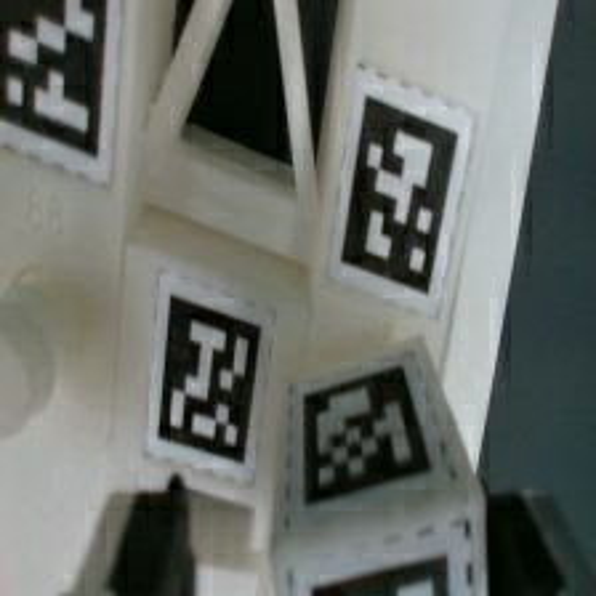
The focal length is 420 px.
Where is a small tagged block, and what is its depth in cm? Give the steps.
Location: (211, 349)
Endpoints: (152, 371), (265, 385)
Size in pixels = sqrt((265 - 152)^2 + (385 - 371)^2) = 114 px
Physical size ≈ 2.5 cm
Depth = focal length * physical size / size in pixels = 420 * 2.5 / 114 = 9.2 cm
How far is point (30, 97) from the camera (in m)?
0.084
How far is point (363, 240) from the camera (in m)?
0.092
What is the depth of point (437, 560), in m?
0.067
